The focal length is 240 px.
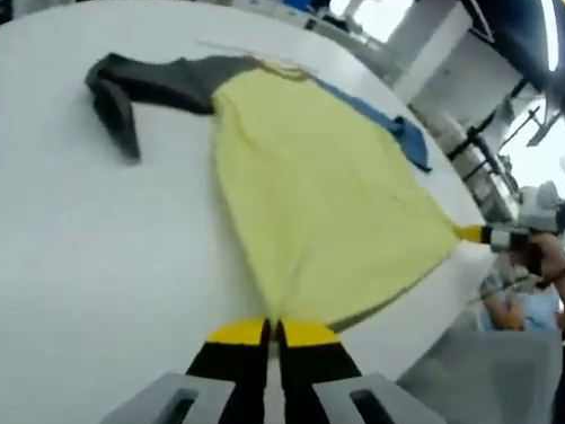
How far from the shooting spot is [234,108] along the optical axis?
0.258 m

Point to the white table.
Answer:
(36, 246)

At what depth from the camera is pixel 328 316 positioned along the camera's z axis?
168 millimetres

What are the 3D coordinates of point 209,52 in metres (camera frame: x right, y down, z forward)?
(-0.127, -0.289, 0.351)

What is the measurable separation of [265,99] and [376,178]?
18.8 centimetres

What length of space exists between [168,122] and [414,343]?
1.115 feet

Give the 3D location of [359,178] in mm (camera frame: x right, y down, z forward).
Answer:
(99, -43, 297)

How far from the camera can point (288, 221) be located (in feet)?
0.655

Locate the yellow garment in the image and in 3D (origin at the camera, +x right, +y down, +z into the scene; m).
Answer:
(324,195), at (0.043, -0.017, 0.246)

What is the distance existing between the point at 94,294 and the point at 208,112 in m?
0.216

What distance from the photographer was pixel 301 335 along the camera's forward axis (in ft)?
0.319

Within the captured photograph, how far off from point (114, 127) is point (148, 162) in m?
0.057

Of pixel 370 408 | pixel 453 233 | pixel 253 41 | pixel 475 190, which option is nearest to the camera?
pixel 370 408

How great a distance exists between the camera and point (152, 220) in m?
0.156

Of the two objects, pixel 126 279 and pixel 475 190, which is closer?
pixel 126 279

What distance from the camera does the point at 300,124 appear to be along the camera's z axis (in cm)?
30.5

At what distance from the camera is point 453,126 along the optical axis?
5.493 feet

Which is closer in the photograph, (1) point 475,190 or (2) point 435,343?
(2) point 435,343

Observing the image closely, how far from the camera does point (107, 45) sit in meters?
0.259
